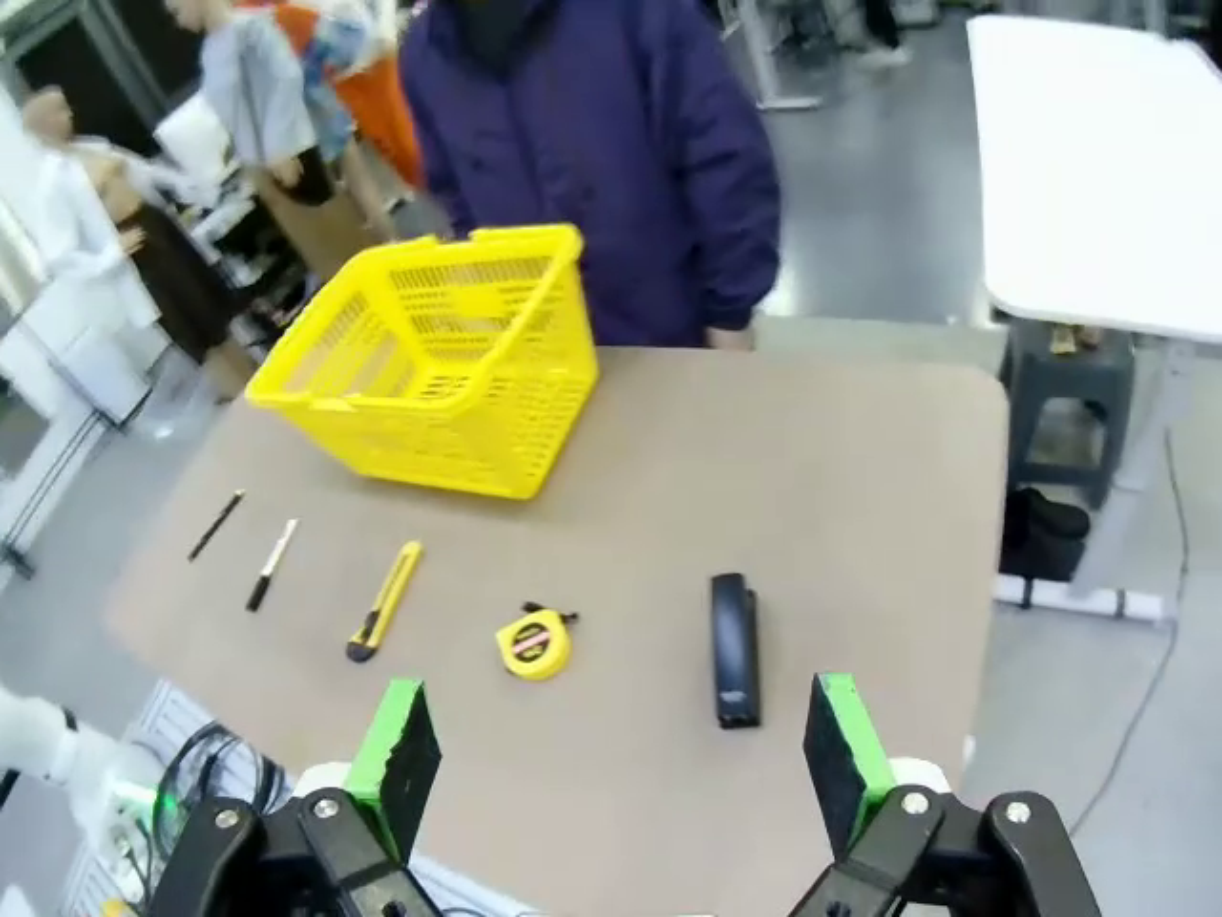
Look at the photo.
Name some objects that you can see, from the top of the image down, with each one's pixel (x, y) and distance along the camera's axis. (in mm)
mannequin: [289, 128], 1786 mm
white table: [1100, 148], 816 mm
mannequin: [195, 308], 2028 mm
yellow plastic basket: [470, 365], 897 mm
gray plastic stool: [1030, 373], 1222 mm
black stapler: [734, 604], 520 mm
yellow tape measure: [537, 644], 599 mm
yellow utility knife: [361, 648], 670 mm

